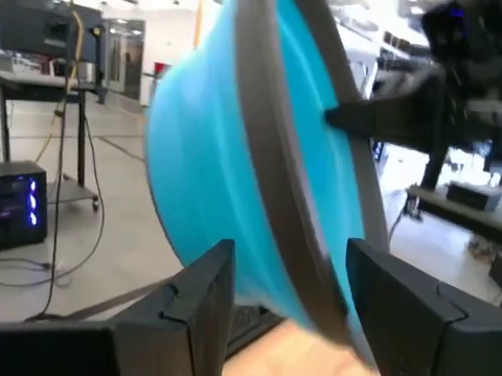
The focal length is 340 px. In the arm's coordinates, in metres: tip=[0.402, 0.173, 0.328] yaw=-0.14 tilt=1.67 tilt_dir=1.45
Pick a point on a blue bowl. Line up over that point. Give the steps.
Blue bowl: pixel (255, 168)
Where the gripper would land: (279, 290)
Offset right in the picture: about -0.016 m
Offset up in the picture: about -0.005 m (measured parallel to the ground, though from here the point appears above the landing spot)
Picture right, in the arm's axes = (cos(yaw), sin(yaw)) = (cos(-0.14), sin(-0.14)) = (0.990, -0.140)
Picture up, in the arm's axes = (-sin(yaw), cos(yaw)) = (0.140, 0.990)
Move = offset right * picture right + offset up * picture up = -0.016 * (0.990, -0.140) + (-0.005) * (0.140, 0.990) = (-0.017, -0.003) m
Goal = tip + move = (0.402, 0.173) + (-0.017, -0.003) = (0.385, 0.170) m
Length of the move = sqrt((-0.017)^2 + (-0.003)^2) = 0.017 m
Lined up before moving (within 0.02 m)? 0.017 < 0.02, so yes
